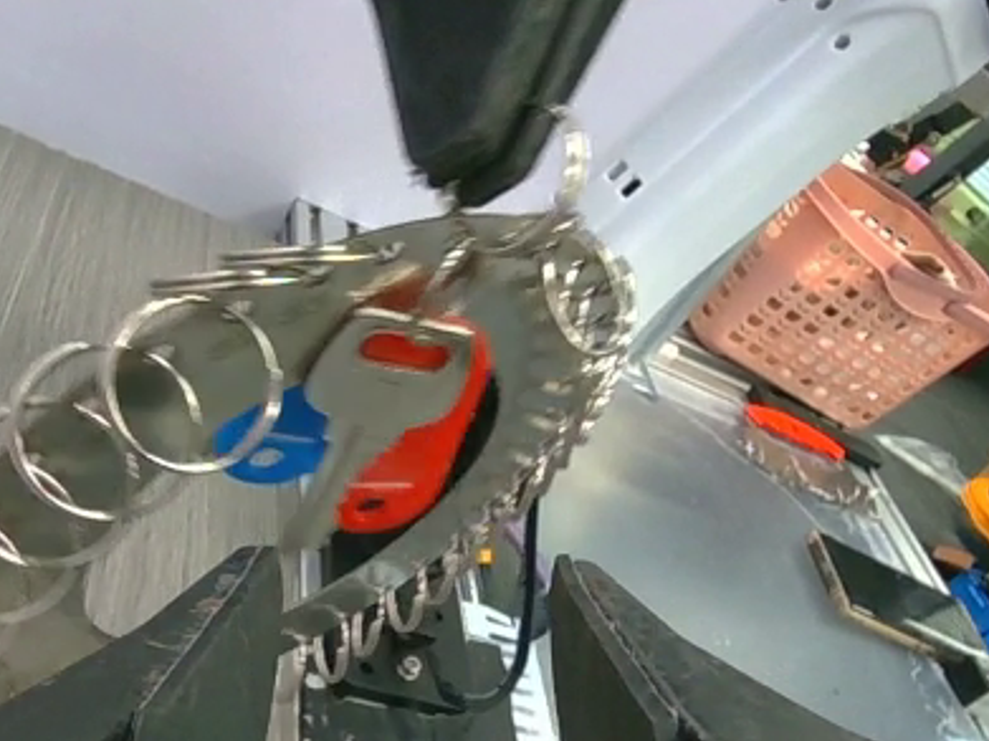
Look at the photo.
<question>How far away is the blue-tagged key at pixel (292, 451) from the hand's fingertips? Use a full sentence.</question>
<answer>The gap from the gripper tips to the blue-tagged key at pixel (292, 451) is around 2.5 cm.</answer>
<question>Fingertips to the bare key at pixel (388, 375): how far? Use a full sentence.</question>
<answer>The distance from the fingertips to the bare key at pixel (388, 375) is 2.9 cm.</answer>
